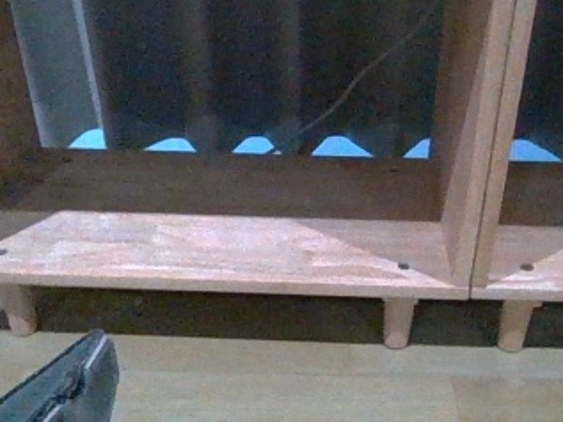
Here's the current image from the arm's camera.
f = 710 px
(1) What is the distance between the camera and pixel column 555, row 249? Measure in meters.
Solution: ~0.804 m
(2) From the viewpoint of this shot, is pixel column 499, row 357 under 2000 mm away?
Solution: yep
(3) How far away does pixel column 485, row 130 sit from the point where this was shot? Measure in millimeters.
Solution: ~650 mm
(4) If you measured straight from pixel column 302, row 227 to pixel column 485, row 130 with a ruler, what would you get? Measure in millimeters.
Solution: ~285 mm
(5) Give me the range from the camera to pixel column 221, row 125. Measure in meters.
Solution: ~1.019 m
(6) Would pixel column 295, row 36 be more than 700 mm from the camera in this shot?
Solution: yep
